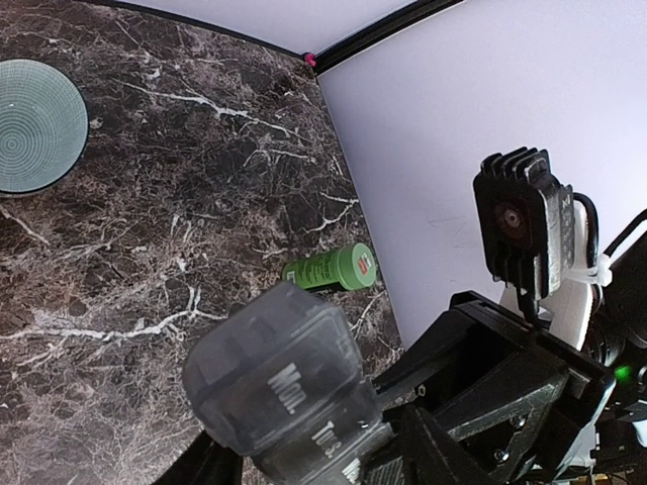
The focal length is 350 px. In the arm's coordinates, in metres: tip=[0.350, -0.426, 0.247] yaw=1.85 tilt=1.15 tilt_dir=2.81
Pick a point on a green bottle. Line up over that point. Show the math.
Green bottle: at (349, 267)
Spot straight below the gripper: (95, 388)
Error right in the image ~ 0.207 m
Error up in the image ~ 0.138 m
Image right, in the arm's axes = (cos(yaw), sin(yaw)) = (cos(1.85), sin(1.85)) = (-0.276, 0.961)
Image up, in the arm's axes = (-sin(yaw), cos(yaw)) = (-0.961, -0.276)
Move = error right * image right + error up * image up = 0.207 * (-0.276, 0.961) + 0.138 * (-0.961, -0.276) = (-0.190, 0.161) m
New position = tip + move = (0.350, -0.426) + (-0.190, 0.161) = (0.160, -0.265) m
Length of the move = sqrt((-0.190)**2 + 0.161**2) = 0.249 m
Lined up already (within 0.02 m)? 0.249 >= 0.02, so no
